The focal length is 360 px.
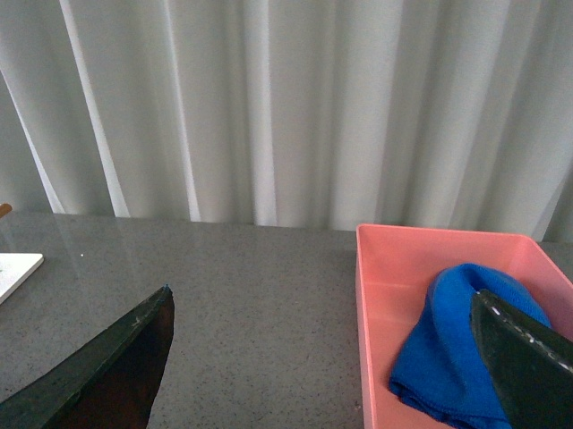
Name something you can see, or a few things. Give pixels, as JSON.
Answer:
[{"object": "salmon-pink plastic bin", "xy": [420, 242]}, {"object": "bright blue fluffy microfibre towel", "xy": [456, 354]}]

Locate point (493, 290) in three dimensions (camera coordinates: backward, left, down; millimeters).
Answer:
(-390, -228, 78)

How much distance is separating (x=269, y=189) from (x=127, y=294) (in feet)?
0.996

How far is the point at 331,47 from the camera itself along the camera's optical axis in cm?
57.0

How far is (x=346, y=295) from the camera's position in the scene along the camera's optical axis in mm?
537

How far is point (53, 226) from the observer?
722mm

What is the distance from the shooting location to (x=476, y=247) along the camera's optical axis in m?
0.518

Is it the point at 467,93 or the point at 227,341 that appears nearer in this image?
the point at 227,341

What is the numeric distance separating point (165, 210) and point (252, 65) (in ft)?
1.191

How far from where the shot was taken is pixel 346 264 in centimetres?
60.8

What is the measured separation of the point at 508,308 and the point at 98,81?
692 millimetres

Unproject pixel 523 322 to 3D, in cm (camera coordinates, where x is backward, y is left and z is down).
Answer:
(-8.2, -5.5, 2.4)

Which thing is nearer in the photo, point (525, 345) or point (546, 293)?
point (525, 345)

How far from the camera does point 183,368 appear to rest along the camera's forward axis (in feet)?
1.401

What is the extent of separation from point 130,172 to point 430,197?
582 millimetres

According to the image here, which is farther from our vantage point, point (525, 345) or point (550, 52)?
point (550, 52)

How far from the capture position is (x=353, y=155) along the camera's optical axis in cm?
63.3

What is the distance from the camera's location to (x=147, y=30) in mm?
593
